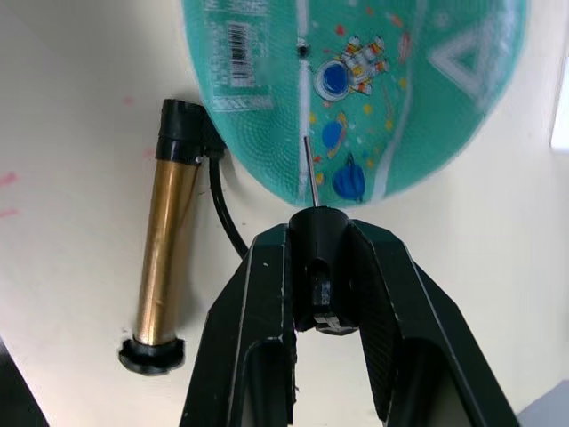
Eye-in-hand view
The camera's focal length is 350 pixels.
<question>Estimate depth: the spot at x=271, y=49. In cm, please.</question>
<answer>17.9 centimetres</answer>
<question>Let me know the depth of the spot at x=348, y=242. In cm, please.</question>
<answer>8.9 centimetres</answer>
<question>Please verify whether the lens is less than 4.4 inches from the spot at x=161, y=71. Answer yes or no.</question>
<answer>No</answer>
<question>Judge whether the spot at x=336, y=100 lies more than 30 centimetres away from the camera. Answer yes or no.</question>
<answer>No</answer>
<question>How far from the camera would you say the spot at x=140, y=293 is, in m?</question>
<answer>0.238 metres</answer>
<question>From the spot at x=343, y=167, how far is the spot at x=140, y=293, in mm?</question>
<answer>164 millimetres</answer>
